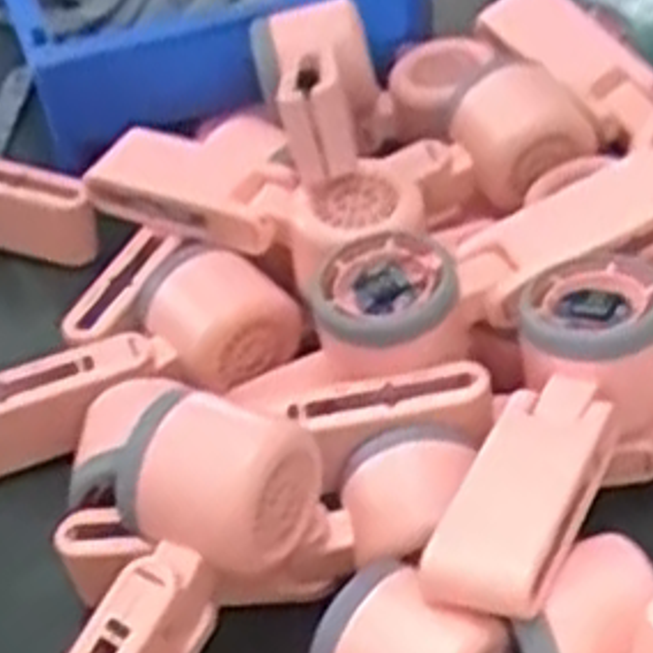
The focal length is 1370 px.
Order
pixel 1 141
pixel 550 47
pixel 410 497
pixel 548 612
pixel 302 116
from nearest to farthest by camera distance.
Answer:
pixel 548 612 < pixel 410 497 < pixel 302 116 < pixel 550 47 < pixel 1 141

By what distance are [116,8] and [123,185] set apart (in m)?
0.138

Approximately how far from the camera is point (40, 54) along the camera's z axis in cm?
68.5

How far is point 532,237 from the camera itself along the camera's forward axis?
56.5 cm

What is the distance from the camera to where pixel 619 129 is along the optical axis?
0.660 m

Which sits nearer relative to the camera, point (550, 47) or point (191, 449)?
point (191, 449)

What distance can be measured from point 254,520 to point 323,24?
277 mm

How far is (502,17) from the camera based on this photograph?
0.691 meters

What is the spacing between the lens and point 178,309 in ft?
1.955

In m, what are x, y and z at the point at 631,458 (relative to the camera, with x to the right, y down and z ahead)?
(0.120, 0.052, 0.534)

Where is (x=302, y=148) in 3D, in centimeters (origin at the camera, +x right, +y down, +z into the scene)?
(-1.0, -7.3, 57.5)

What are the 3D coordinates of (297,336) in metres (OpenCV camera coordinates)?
(-0.013, 0.005, 0.603)

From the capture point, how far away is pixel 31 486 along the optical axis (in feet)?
2.309

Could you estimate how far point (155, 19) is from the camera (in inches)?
28.87

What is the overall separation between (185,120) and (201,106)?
17mm

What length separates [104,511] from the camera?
1.695ft

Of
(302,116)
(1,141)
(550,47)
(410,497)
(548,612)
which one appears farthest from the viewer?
(1,141)

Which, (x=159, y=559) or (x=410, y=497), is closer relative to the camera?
(x=159, y=559)

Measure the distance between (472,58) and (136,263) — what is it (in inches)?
8.35

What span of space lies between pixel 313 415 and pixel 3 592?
0.270 metres

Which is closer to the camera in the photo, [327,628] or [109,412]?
[327,628]

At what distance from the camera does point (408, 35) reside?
0.750 m

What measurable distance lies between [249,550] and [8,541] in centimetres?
28.6
